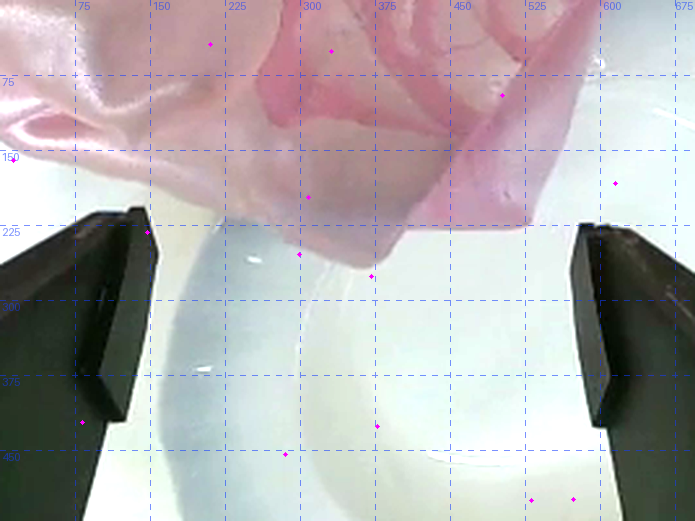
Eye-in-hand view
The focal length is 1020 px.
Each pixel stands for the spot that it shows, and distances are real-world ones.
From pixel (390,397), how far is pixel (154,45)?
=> Roughly 0.129 m.
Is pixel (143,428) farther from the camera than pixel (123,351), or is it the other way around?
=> Pixel (143,428).
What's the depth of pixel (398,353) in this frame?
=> Roughly 0.273 m.
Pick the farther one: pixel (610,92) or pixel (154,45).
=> Pixel (610,92).
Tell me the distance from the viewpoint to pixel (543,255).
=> Roughly 0.261 m.
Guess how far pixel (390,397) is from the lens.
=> Roughly 0.280 m.
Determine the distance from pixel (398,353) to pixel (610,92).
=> Roughly 0.089 m.
